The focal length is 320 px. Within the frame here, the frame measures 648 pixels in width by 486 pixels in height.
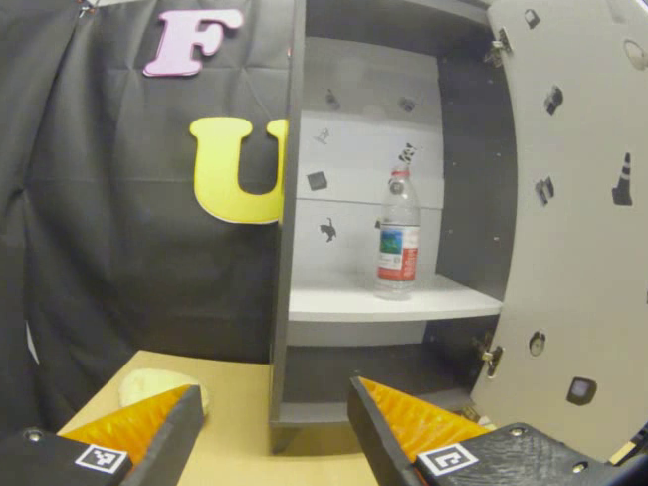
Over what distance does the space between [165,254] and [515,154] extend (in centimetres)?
81.5

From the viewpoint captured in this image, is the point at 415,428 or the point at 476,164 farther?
the point at 476,164

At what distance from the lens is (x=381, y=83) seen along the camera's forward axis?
672 mm

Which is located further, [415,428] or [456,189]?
[456,189]

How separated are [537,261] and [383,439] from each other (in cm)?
40.5

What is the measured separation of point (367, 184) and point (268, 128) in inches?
13.47

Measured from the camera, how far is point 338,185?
2.229 feet

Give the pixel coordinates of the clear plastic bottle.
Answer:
[398, 237]

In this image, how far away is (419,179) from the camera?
2.293 feet

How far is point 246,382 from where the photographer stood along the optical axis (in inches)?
27.92

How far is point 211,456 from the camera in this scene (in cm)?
42.0

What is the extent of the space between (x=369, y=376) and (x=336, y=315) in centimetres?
24.4

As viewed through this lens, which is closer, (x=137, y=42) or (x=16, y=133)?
(x=16, y=133)

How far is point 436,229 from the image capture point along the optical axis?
71.1 centimetres

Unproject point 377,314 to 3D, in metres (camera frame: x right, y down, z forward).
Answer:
(0.077, 0.112, 0.429)

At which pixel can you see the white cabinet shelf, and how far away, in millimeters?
[382,308], 447 millimeters

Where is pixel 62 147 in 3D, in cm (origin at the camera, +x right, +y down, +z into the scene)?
(-75.6, -31.6, 65.8)

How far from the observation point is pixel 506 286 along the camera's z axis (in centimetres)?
45.5

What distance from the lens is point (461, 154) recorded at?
2.028ft
